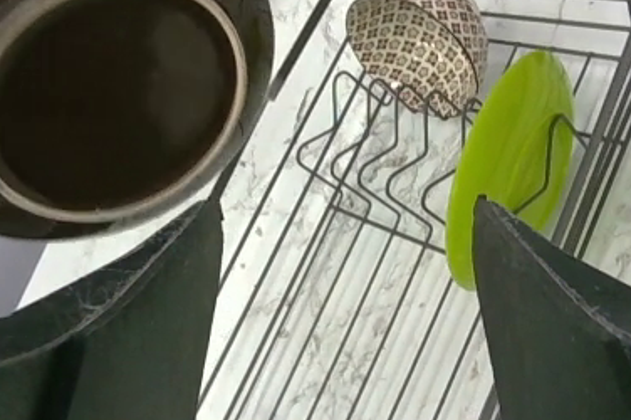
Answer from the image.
Q1. Is the lime-green round plate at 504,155 on the gripper's right or left side?
A1. Right

Q2. How much does the wrist need to advance for the fingertips to be even with the bowl at 79,46, in inches?
A2. 3.9 in

Q3. does the gripper need to shift right to line up with the bowl at 79,46
Yes or no?
A3. No

